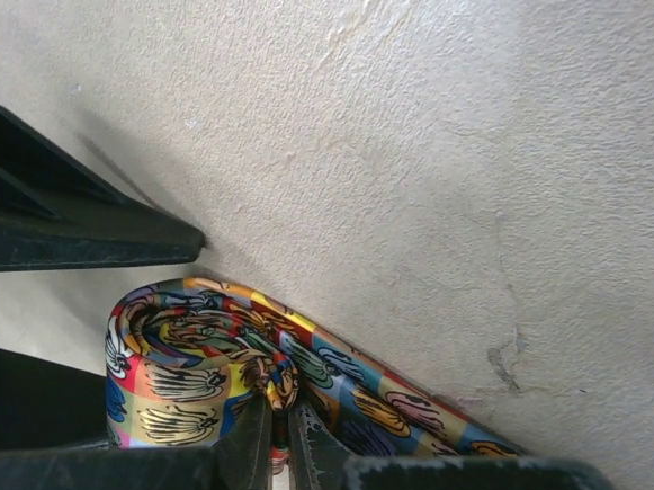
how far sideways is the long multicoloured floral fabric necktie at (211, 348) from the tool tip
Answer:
2 centimetres left.
